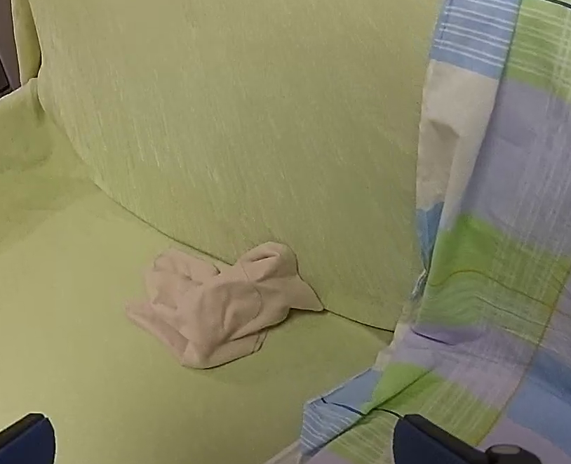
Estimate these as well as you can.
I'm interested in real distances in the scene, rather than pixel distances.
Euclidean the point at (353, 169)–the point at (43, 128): 69.6 centimeters
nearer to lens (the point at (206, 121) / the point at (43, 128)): The point at (206, 121)
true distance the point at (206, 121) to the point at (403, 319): 34.8 centimeters
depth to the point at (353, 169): 54.3 centimeters
